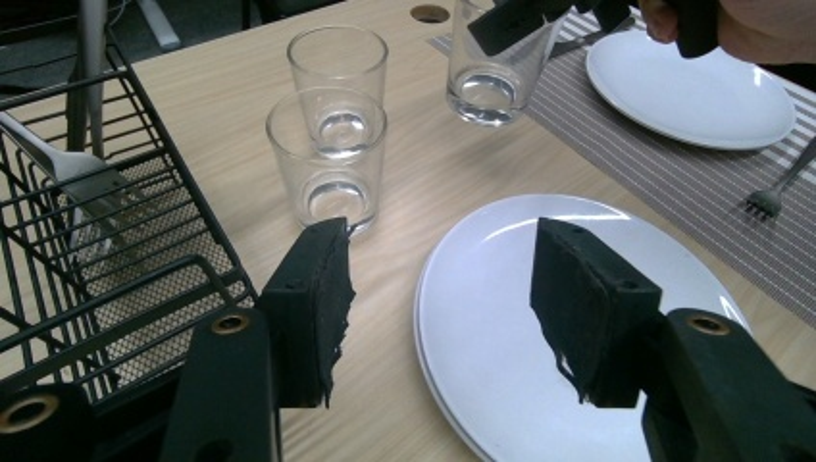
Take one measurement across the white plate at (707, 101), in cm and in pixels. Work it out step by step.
Physical size: about 19.8 cm
Edge pixels: (588, 69), (794, 116)
Size in the image = sqrt((794 - 588)^2 + (116 - 69)^2) = 211 px
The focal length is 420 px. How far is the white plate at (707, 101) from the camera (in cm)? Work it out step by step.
Depth = focal length * physical size / size in the image = 420 * 19.8 / 211 = 39.4 cm
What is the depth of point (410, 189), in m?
0.34
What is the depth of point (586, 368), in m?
0.08
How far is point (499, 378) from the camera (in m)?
0.24
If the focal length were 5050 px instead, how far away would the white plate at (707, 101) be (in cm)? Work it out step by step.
Depth = focal length * physical size / size in the image = 5050 * 19.8 / 211 = 473.9 cm
